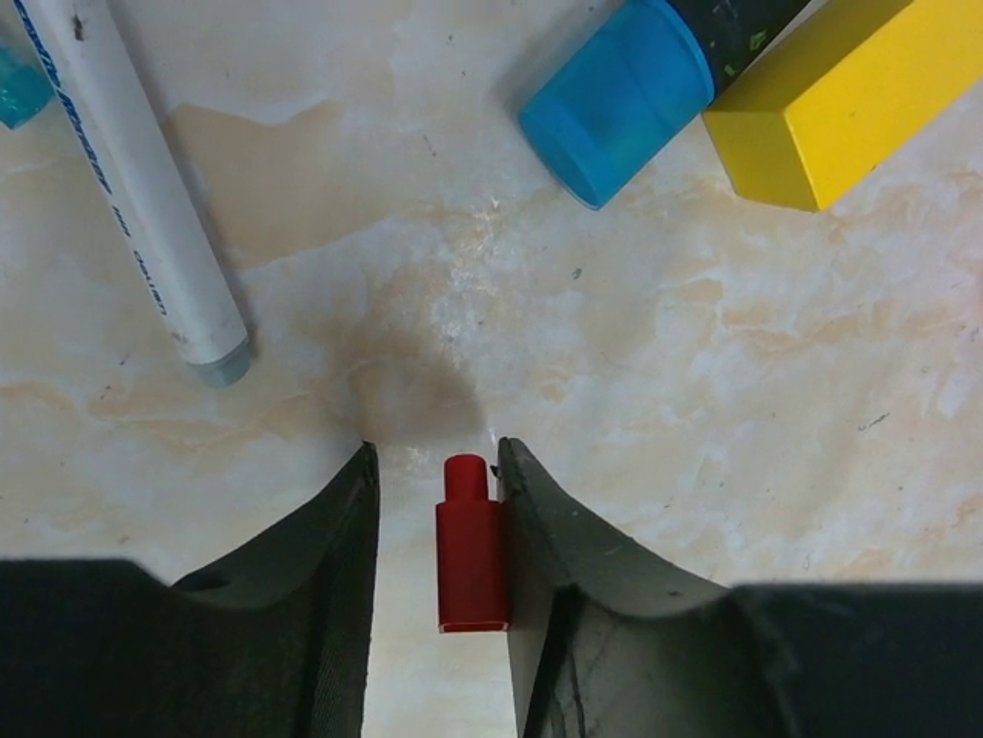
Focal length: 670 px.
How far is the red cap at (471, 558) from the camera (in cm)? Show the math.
Actual size ≈ 3.4 cm
Opposite edges: (468, 454), (474, 630)
Size in pixels = √((474 - 468)² + (630 - 454)²) = 176 px
Depth = focal length × actual size / size in pixels = 670 × 3.4 / 176 = 12.9 cm
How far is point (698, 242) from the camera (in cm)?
15.9
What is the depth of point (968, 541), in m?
0.243
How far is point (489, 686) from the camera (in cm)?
19.2
